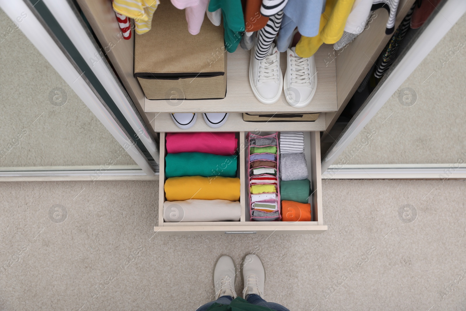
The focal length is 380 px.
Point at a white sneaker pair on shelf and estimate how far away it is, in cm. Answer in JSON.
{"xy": [274, 79], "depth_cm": 122.3}
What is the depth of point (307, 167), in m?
1.527
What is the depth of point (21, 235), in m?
1.786
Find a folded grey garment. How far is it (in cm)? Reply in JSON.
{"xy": [201, 210], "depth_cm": 139.1}
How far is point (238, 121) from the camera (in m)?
1.418
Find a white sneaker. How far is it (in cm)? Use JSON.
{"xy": [266, 75], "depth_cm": 121.7}
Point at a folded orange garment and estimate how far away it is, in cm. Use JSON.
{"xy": [201, 188], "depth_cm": 142.2}
